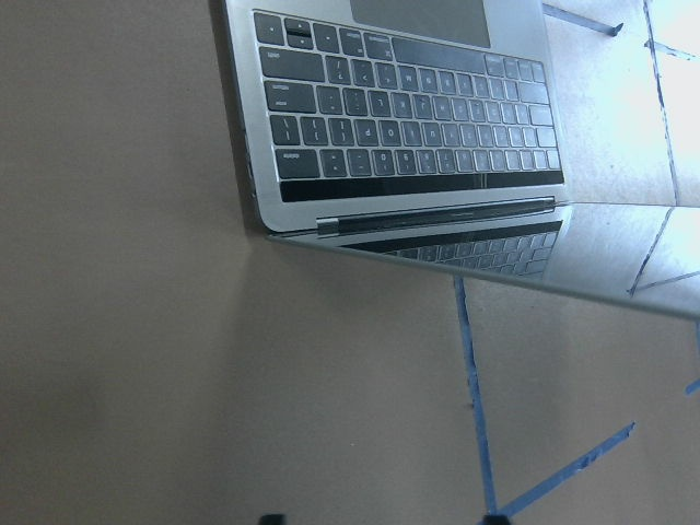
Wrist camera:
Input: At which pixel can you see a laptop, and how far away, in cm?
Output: (405, 119), 33 centimetres
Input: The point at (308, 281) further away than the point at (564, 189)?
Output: no
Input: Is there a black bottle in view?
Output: no
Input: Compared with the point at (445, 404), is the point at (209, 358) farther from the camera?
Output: no
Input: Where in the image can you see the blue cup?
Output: no blue cup in view
